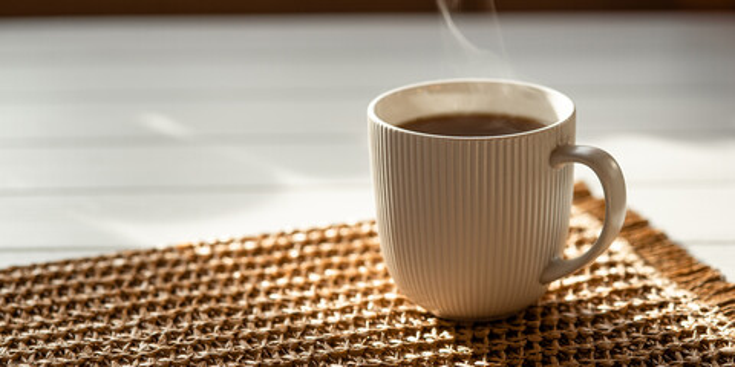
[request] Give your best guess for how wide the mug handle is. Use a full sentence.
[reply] The width of the mug handle is 3.6 cm.
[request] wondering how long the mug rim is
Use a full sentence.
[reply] The true length of the mug rim, not its pixel size, is 8.9 cm.
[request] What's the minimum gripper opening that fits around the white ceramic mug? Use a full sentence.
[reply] The span of the white ceramic mug from edge to edge is 9.8 cm.
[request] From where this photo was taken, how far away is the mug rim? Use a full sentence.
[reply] Relative to the camera, the mug rim sits at a depth of 63.2 cm.
